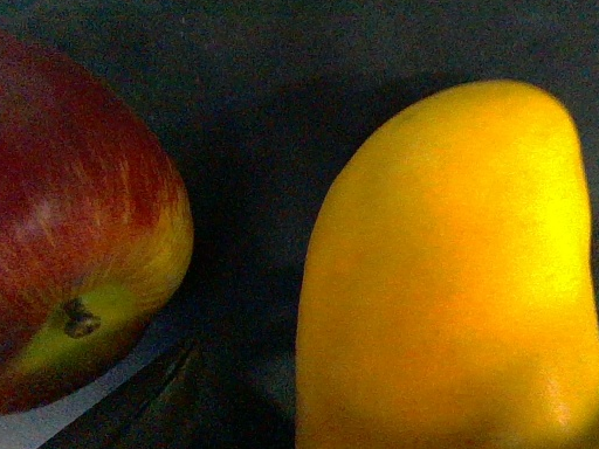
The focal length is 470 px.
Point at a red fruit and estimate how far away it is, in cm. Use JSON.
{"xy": [64, 223], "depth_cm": 7.8}
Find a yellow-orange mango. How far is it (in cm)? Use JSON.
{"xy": [456, 305], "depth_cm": 7.0}
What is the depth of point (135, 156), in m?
0.09
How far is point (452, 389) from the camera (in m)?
0.07
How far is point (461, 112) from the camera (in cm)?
8.2
